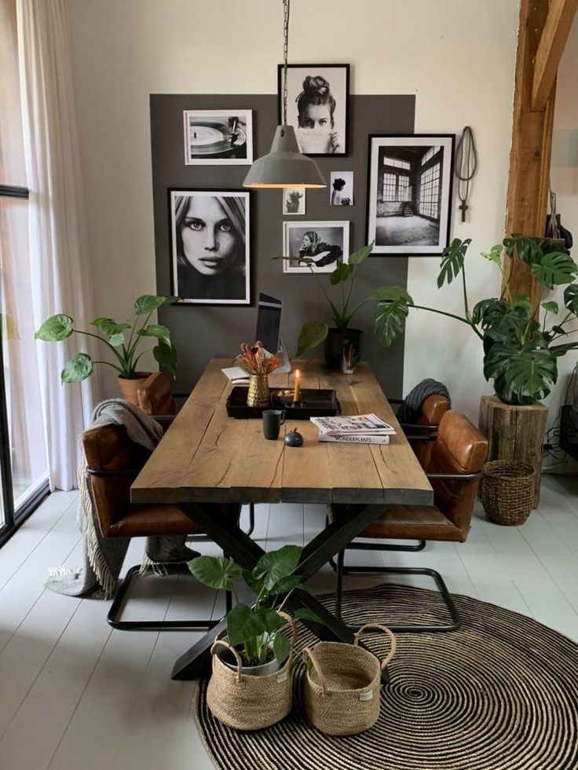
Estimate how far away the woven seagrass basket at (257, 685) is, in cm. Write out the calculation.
Edges: (280, 613), (280, 721)
Real size: about 33.7 cm
Size in pixels = 721 - 613 = 108 px
Focal length: about 720 px
Distance = focal length * real size / size in pixels = 720 * 33.7 / 108 = 224.7 cm
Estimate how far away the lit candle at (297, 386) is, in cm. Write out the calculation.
Edges: (297, 369), (296, 403)
Real size: about 14.7 cm
Size in pixels = sqrt((297 - 296)^2 + (403 - 369)^2) = 34 px
Distance = focal length * real size / size in pixels = 720 * 14.7 / 34 = 311.3 cm
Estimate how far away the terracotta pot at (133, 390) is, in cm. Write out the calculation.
Edges: (117, 377), (150, 377)
Real size: about 18.4 cm
Size in pixels = 150 - 117 = 33 px
Distance = focal length * real size / size in pixels = 720 * 18.4 / 33 = 401.5 cm
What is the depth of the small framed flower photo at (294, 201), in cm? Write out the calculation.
Edges: (293, 188), (293, 215)
Real size: about 16.2 cm
Size in pixels = 215 - 188 = 27 px
Distance = focal length * real size / size in pixels = 720 * 16.2 / 27 = 432.0 cm
